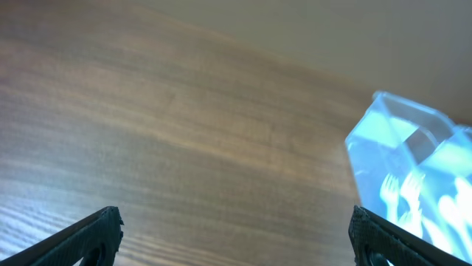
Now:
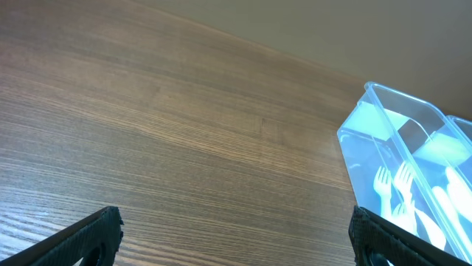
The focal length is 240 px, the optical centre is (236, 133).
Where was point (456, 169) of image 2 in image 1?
[466, 179]
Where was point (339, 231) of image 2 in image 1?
[344, 237]
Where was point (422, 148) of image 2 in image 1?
[430, 158]
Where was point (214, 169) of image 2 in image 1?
[225, 174]
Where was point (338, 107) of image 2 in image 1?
[347, 115]
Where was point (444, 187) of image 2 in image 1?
[452, 196]
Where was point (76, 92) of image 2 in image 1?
[98, 100]
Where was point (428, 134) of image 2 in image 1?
[437, 144]
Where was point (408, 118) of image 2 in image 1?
[416, 128]
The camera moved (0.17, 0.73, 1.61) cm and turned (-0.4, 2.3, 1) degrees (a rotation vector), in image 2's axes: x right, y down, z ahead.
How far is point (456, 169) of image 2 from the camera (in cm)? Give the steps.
Same point in image 1: (466, 179)
Lens distortion: small
Without the rotation = (466, 179) rotated by (0.4, -2.3, -1) degrees = (449, 172)
Shift in x = 449 − 456 = -7 px, too small to triangulate
Depth by eye ≈ 42.5 cm
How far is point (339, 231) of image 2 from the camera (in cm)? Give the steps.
Same point in image 1: (344, 237)
Lens distortion: small
Without the rotation = (344, 237) rotated by (0.4, -2.3, -1) degrees = (334, 231)
Shift in x = 334 − 339 = -5 px, too small to triangulate
Depth by eye ≈ 28.1 cm
